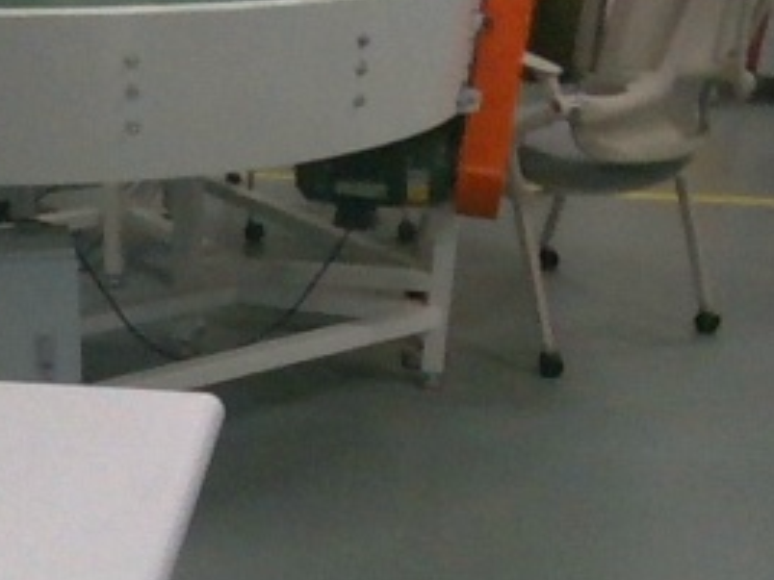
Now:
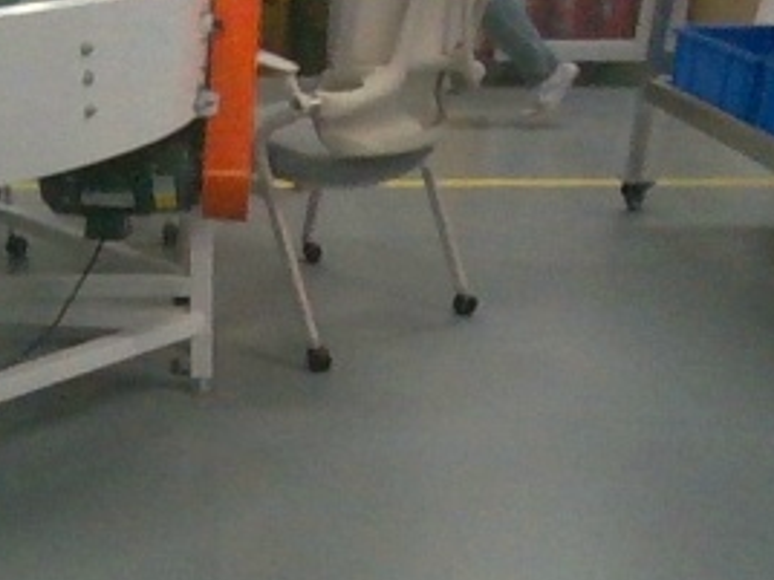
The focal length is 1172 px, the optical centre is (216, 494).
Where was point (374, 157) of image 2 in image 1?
[630, 164]
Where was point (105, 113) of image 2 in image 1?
[373, 104]
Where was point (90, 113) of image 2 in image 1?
[360, 103]
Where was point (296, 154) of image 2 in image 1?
[548, 157]
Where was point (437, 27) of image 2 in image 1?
[711, 35]
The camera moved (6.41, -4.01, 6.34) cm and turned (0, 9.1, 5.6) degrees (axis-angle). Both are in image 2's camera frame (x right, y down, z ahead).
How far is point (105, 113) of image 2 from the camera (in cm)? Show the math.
Same point in image 1: (373, 104)
Lens distortion: small
With the camera's turn undone = (373, 104) rotated by (0, -9.1, -5.6) degrees = (148, 102)
Shift in x = 148 - 105 = 43 px
Pixels from centre = 148 - 216 = -68 px
Depth = (focal length × move right - pixels from centre × move ahead) / shift = (1172 × 6.41 - (-68) × 6.34) / 43 = (7512.52 - (-431.12)) / 43 = 7943.64 / 43 = 184.7 cm
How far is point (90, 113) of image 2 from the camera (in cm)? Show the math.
Same point in image 1: (360, 103)
Lens distortion: small
With the camera's turn undone = (360, 103) rotated by (0, -9.1, -5.6) degrees = (135, 102)
Shift in x = 135 - 90 = 45 px
Pixels from centre = 135 - 216 = -81 px
Depth = (focal length × move right - pixels from centre × move ahead) / shift = (1172 × 6.41 - (-81) × 6.34) / 45 = (7512.52 - (-513.54)) / 45 = 8026.06 / 45 = 178.4 cm
